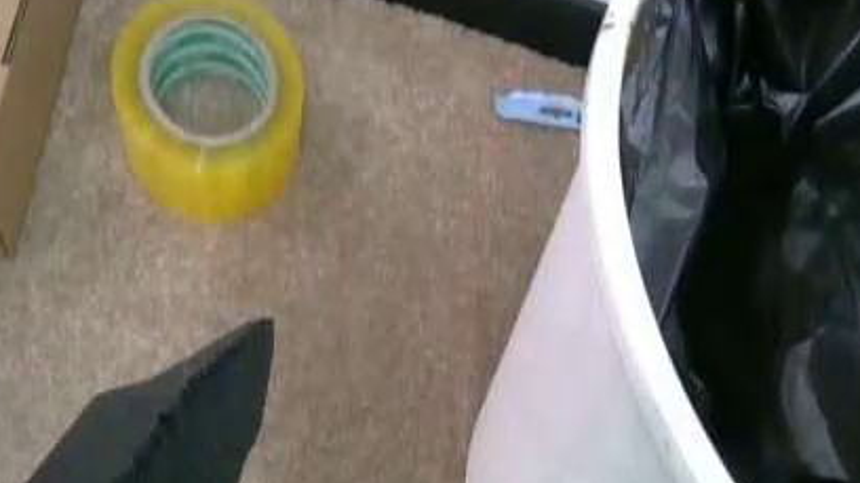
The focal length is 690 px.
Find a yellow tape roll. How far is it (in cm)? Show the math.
Position in the image: (199, 30)
Endpoints: (122, 126), (302, 79)
Span in the image = √((302 - 122)² + (126 - 79)²) = 186 px
Actual span ≈ 11.8 cm
Depth = focal length × actual span / span in the image = 690 × 11.8 / 186 = 43.8 cm
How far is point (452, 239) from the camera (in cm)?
51.7
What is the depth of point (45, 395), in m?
0.399
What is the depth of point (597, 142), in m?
0.214
